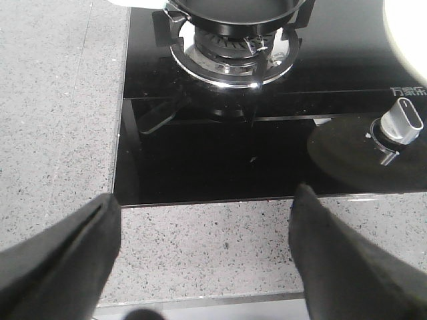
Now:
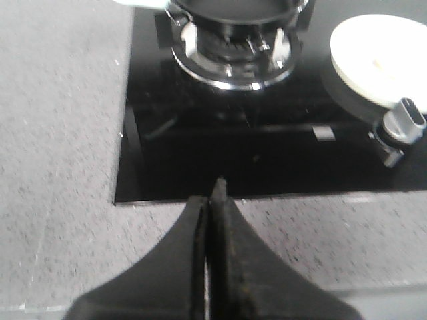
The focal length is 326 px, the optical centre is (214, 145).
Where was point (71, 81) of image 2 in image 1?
[67, 79]
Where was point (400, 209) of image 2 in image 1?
[394, 210]
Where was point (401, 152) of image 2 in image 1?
[397, 152]
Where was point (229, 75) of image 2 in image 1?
[228, 74]
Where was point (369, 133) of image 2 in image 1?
[367, 133]
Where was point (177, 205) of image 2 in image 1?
[175, 207]
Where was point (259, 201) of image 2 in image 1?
[256, 203]
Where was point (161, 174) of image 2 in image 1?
[159, 175]
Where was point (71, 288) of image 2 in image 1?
hidden
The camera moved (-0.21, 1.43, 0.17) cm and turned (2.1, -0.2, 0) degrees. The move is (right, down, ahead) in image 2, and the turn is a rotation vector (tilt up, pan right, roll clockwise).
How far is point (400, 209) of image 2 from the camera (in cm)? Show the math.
In image 1: (394, 210)
Lens distortion: small
With the camera's turn undone = (394, 210) rotated by (-2.1, 0.2, 0) degrees = (397, 223)
Shift in y = 223 − 209 = 14 px
Pixels from centre = 223 − 145 = 78 px
Depth = (focal length × move down − pixels from centre × move ahead) / shift = (326 × 1.43 − 78 × 0.17) / 14 = (466.18 − 13.26) / 14 = 452.92 / 14 = 32.4 cm
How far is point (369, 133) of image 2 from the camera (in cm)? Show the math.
In image 1: (367, 133)
Lens distortion: small
With the camera's turn undone = (367, 133) rotated by (-2.1, 0.2, 0) degrees = (368, 145)
Shift in y = 145 − 133 = 12 px
Pixels from centre = 145 − 145 = 0 px
Depth = (focal length × move down − pixels from centre × move ahead) / shift = (326 × 1.43 − 0 × 0.17) / 12 = (466.18 − 0) / 12 = 466.18 / 12 = 38.8 cm
